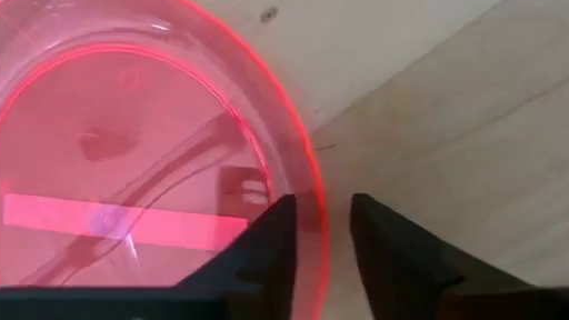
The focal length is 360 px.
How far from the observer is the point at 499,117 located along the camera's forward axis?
96 millimetres

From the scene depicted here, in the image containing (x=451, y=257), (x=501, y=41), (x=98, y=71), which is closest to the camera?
(x=451, y=257)

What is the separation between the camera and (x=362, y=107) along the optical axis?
10.2cm

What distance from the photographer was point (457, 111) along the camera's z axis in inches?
3.87

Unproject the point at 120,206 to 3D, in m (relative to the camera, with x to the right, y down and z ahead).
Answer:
(-0.054, 0.015, 0.120)

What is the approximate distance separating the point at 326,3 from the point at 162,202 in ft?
0.259

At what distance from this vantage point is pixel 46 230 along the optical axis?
128 mm

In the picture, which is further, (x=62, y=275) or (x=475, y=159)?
(x=62, y=275)

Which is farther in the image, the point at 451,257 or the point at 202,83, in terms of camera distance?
the point at 202,83

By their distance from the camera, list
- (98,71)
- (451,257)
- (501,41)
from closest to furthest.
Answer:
(451,257), (501,41), (98,71)

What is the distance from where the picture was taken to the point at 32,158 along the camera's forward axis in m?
0.127

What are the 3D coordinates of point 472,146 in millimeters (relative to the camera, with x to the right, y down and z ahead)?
(52, -4, 98)

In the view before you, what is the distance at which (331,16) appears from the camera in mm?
103

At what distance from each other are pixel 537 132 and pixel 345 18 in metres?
0.061

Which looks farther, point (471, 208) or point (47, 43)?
point (47, 43)

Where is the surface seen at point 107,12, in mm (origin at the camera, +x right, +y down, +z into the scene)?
(-58, -48, 116)

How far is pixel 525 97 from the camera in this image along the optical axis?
9.4cm

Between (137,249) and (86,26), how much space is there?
0.076m

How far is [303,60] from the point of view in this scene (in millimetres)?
105

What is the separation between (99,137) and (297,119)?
67mm

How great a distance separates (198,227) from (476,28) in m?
0.099

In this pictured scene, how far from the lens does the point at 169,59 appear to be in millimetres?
113

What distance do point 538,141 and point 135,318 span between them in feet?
0.338
